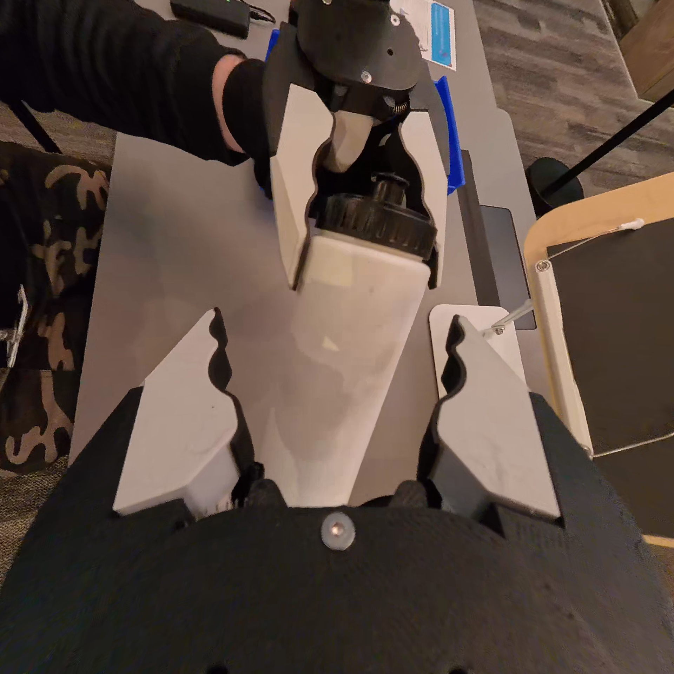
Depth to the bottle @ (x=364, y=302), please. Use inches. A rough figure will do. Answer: 5
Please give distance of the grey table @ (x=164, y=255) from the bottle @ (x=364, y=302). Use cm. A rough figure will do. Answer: 37
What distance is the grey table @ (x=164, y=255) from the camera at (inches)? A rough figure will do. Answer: 15
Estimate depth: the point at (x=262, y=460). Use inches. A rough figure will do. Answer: 7
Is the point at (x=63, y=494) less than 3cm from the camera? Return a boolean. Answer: False
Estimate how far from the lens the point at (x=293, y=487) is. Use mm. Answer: 170
